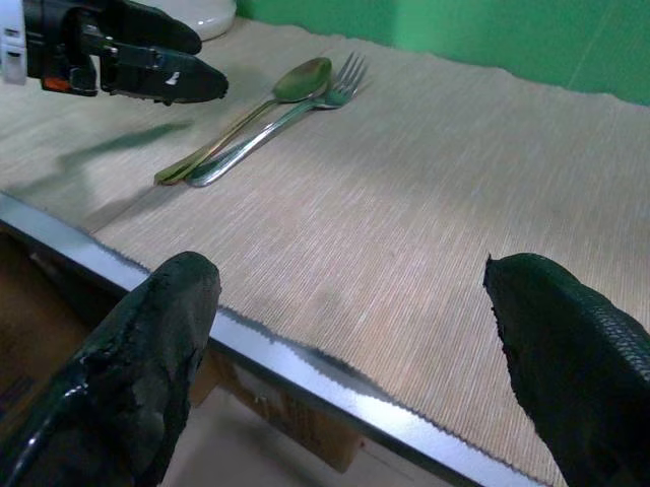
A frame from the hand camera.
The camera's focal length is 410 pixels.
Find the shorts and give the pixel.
Not visible

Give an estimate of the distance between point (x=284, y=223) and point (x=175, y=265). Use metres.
0.158

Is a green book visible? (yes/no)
No

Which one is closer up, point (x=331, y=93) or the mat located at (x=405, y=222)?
mat located at (x=405, y=222)

